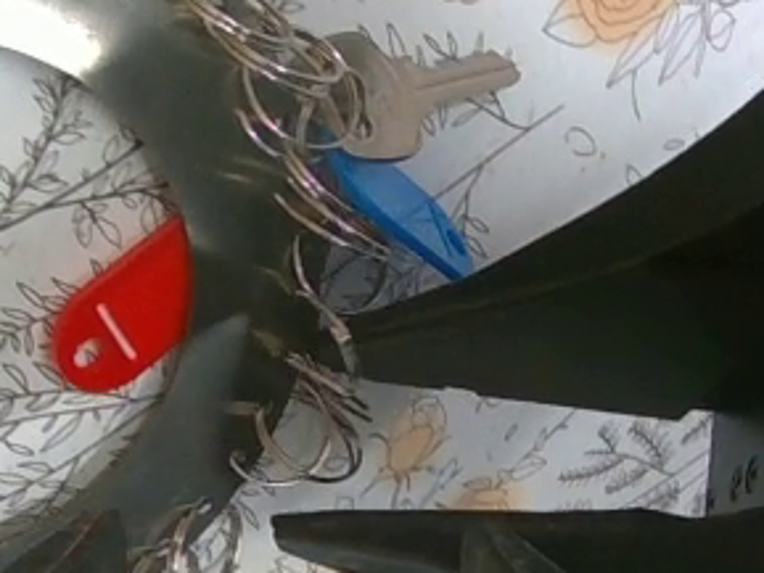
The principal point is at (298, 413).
<question>Give the 3D coordinates of the red key relative to the camera origin, in meters, with the axis convention x right, y down, z forward.</question>
<answer>(-0.031, -0.016, 0.183)</answer>
<question>x, y, z in meters of the blue tag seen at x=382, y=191 relative to the camera (x right, y down, z forward)?</question>
<answer>(0.015, -0.041, 0.192)</answer>
